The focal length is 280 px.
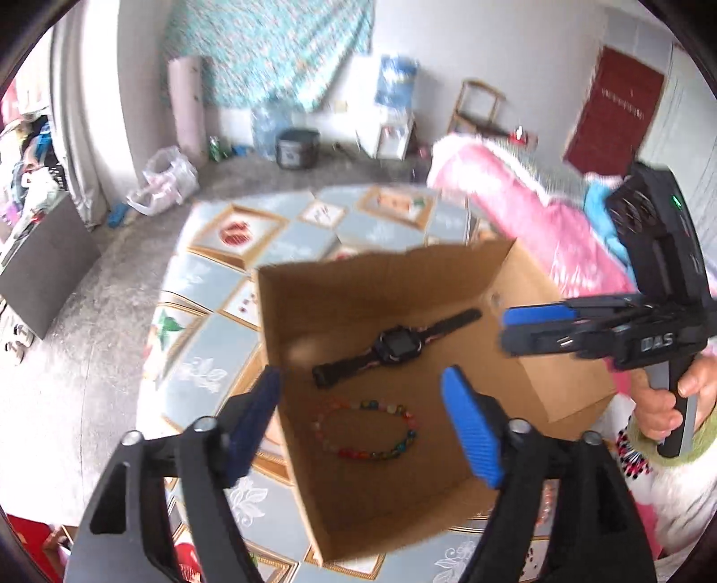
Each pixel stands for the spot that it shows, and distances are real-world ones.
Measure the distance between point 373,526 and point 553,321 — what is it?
20.7cm

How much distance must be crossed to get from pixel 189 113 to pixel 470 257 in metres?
1.87

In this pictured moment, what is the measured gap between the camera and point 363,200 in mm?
501

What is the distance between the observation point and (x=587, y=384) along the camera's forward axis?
0.21 m

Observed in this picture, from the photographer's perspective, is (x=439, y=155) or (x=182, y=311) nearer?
(x=182, y=311)

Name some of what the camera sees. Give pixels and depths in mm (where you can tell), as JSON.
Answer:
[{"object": "blue-grey fruit-patterned cloth", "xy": [211, 323], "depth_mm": 300}, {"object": "pink bedspread", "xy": [516, 189], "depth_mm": 564}, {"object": "open cardboard box", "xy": [314, 310], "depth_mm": 277}, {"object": "multicoloured bead bracelet", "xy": [365, 431]}, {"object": "black wristwatch", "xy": [397, 345], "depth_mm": 297}, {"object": "dark cabinet", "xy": [41, 265]}]

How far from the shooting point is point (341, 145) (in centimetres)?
184.7

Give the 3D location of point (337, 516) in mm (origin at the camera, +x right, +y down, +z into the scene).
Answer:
(-19, 194, 195)

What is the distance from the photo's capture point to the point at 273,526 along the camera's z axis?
18.1 cm

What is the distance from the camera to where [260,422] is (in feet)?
0.28

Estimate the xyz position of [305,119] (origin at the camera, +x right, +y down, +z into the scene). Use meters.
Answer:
(-0.383, -1.312, 1.640)

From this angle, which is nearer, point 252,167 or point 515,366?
point 515,366

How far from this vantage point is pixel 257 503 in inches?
7.57

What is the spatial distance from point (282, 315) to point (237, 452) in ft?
0.68

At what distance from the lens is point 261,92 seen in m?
1.38

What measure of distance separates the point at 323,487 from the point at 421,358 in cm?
17.7

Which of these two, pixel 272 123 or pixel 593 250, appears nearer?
pixel 593 250

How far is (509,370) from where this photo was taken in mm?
306
